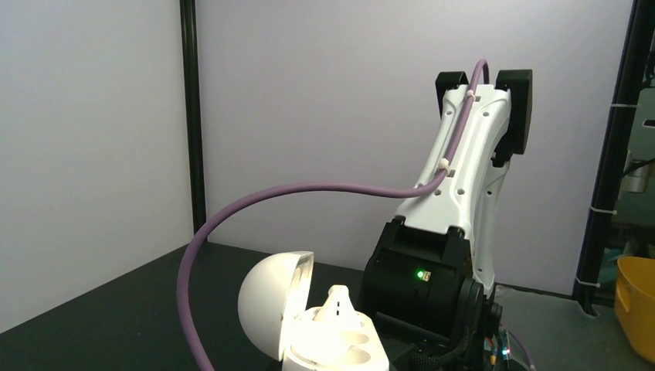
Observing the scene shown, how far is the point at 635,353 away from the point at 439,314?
0.596 m

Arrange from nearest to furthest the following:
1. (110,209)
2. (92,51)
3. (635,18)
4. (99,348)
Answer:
(99,348), (635,18), (92,51), (110,209)

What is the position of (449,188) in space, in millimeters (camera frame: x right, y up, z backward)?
(96, -1, -272)

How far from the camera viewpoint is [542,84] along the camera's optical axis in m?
0.682

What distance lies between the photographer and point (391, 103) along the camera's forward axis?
794 mm

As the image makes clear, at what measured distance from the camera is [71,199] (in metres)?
0.687

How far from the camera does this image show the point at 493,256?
2.569 ft

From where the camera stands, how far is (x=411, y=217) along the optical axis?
0.882 ft

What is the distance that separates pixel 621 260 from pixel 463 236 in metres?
0.621

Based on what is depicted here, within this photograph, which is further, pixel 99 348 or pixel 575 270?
pixel 575 270

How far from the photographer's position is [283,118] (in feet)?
2.935

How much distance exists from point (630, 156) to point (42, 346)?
1100 millimetres

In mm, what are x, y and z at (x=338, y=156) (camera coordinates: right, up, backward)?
(21, 81, -865)

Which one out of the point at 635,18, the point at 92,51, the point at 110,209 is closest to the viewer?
the point at 635,18

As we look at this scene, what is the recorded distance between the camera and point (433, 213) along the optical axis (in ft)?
0.864

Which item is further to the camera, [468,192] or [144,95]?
[144,95]

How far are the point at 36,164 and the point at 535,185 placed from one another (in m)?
1.000

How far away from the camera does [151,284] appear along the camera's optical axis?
0.750m

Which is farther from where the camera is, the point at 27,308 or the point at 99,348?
the point at 27,308

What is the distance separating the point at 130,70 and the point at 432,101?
702 mm

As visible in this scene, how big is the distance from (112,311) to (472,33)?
0.923m

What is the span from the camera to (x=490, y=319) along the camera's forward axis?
455mm

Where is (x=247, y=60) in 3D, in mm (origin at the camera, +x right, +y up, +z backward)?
(-221, 340, -895)
